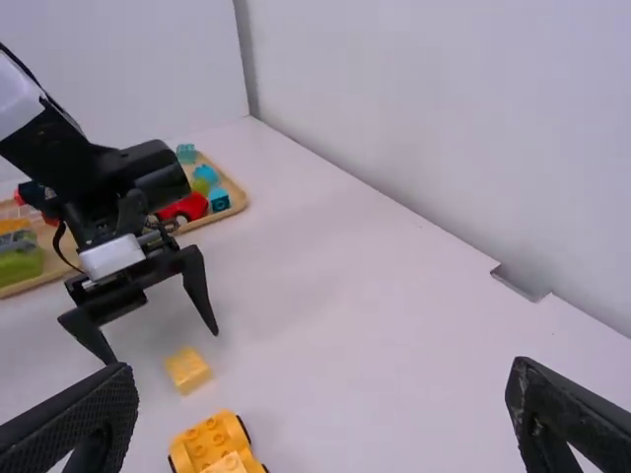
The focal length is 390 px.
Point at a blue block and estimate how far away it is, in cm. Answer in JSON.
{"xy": [204, 172], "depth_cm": 67.0}
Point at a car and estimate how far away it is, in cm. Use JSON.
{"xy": [189, 209], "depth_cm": 57.8}
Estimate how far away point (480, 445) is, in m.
0.32
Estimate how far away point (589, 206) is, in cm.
41.1
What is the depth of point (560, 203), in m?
0.43
